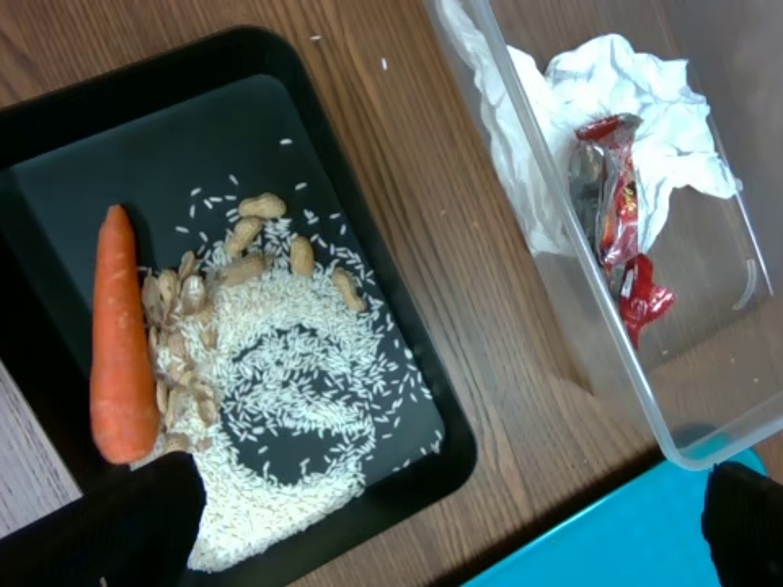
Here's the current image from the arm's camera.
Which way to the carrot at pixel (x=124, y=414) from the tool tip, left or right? Left, as far as I can tell.
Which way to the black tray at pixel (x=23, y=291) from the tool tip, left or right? Left, as far as I can tell.
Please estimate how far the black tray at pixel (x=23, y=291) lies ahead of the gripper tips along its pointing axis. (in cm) About 17.6 cm.
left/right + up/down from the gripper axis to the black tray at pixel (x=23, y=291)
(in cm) Shift 22.6 cm left and 4.6 cm down.
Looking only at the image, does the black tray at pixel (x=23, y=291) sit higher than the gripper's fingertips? Yes.
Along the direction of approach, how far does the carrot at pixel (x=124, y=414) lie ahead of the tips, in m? 0.143 m or so.
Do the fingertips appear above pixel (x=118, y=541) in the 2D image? Yes.
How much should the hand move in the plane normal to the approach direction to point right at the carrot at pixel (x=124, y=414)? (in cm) It's 16.9 cm left and 10.0 cm down.
